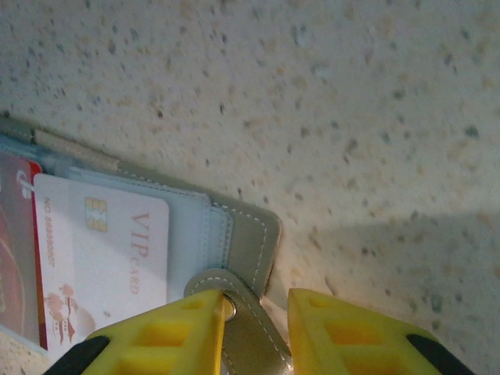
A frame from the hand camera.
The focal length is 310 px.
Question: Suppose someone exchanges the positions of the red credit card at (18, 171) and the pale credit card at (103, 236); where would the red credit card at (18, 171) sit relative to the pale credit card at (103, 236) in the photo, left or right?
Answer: Right.

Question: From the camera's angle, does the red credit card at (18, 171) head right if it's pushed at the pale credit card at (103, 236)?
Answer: Yes.

